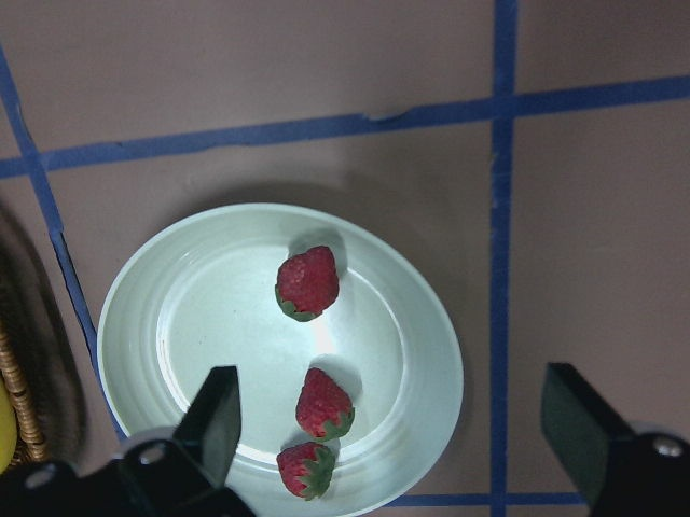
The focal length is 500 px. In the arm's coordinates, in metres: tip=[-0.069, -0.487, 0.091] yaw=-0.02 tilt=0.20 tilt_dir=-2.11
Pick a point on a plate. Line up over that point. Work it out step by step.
Plate: pixel (190, 307)
Where the gripper would land: (400, 266)
Error right in the image ≈ -0.114 m
Error up in the image ≈ -0.030 m
Image right, in the arm's axes = (cos(yaw), sin(yaw)) = (cos(-0.02), sin(-0.02)) = (1.000, -0.020)
Image up, in the arm's axes = (-sin(yaw), cos(yaw)) = (0.020, 1.000)
Move = error right × image right + error up × image up = -0.114 × (1.000, -0.020) + (-0.030) × (0.020, 1.000) = (-0.115, -0.028) m
Target = tip + move = (-0.069, -0.487) + (-0.115, -0.028) = (-0.184, -0.515) m
Distance to move = √((-0.115)² + (-0.028)²) = 0.118 m
Lined up already (within 0.02 m)? 0.118 ≥ 0.02, so no
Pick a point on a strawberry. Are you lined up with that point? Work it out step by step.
Strawberry: pixel (307, 288)
Where the gripper would land: (400, 266)
Error right in the image ≈ -0.043 m
Error up in the image ≈ -0.006 m
Image right, in the arm's axes = (cos(yaw), sin(yaw)) = (cos(-0.02), sin(-0.02)) = (1.000, -0.020)
Image up, in the arm's axes = (-sin(yaw), cos(yaw)) = (0.020, 1.000)
Move = error right × image right + error up × image up = -0.043 × (1.000, -0.020) + (-0.006) × (0.020, 1.000) = (-0.043, -0.005) m
Target = tip + move = (-0.069, -0.487) + (-0.043, -0.005) = (-0.112, -0.492) m
Distance to move = √((-0.043)² + (-0.005)²) = 0.043 m
Lined up (within 0.02 m)? 0.043 ≥ 0.02, so no
